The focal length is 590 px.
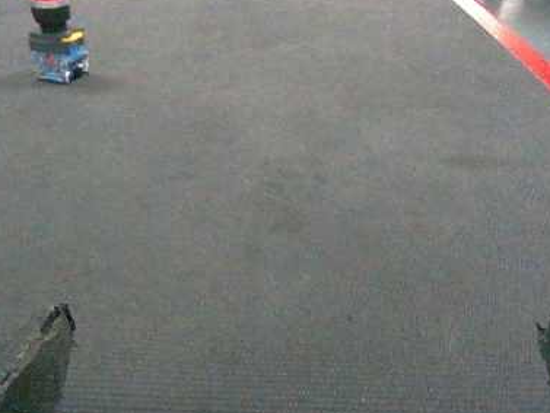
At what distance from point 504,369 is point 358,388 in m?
0.062

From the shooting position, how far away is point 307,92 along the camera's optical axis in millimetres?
479

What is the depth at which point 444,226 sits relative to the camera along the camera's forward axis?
32.3 cm

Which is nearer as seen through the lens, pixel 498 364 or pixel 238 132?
pixel 498 364

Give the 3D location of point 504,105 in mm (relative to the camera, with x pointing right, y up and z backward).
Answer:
(181, 80, -470)

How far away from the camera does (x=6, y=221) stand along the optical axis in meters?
0.313

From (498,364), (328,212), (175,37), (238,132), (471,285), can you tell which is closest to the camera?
(498,364)

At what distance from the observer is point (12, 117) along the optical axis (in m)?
0.419

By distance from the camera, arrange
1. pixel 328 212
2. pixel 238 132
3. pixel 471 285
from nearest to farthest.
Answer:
1. pixel 471 285
2. pixel 328 212
3. pixel 238 132

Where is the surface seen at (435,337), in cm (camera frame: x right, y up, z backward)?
(6.9, -5.6, -25.8)

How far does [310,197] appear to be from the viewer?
342 millimetres

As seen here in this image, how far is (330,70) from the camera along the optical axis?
52.7cm

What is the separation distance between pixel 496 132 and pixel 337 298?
222mm

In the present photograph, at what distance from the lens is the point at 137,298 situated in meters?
0.269

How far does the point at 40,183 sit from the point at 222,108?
0.154 meters

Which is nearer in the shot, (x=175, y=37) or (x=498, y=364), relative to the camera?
(x=498, y=364)

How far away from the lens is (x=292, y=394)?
235mm

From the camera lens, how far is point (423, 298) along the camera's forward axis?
27.6 cm

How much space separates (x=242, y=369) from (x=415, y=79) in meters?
0.354

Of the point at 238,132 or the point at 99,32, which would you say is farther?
the point at 99,32

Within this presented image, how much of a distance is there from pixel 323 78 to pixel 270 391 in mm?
335

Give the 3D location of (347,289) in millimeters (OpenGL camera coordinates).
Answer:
(34, -39, -279)

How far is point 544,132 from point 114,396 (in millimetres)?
348
